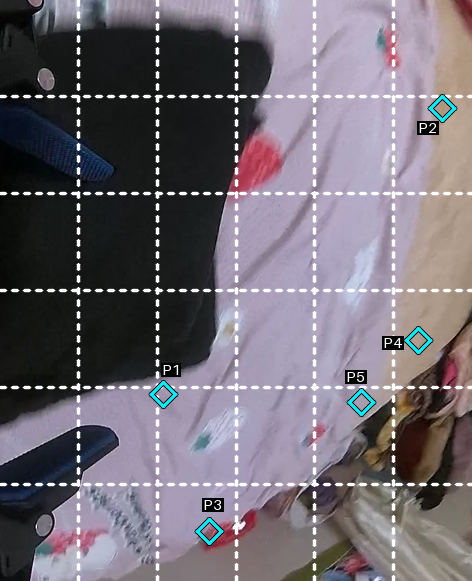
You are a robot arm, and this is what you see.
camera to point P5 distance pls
583 millimeters, roughly.
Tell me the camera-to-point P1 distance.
269 millimeters or so.
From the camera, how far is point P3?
About 471 millimeters from the camera.
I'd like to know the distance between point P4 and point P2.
Estimated: 599 millimeters.
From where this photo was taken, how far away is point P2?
It's 441 millimeters away.
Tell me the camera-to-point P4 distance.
I'd say 801 millimeters.
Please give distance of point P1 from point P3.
I get 400 millimeters.
